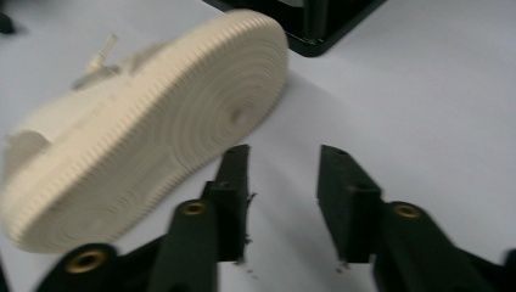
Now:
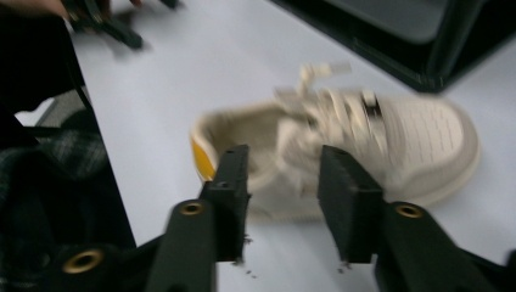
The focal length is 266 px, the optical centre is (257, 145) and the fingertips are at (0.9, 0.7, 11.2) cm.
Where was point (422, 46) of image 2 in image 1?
[300, 11]
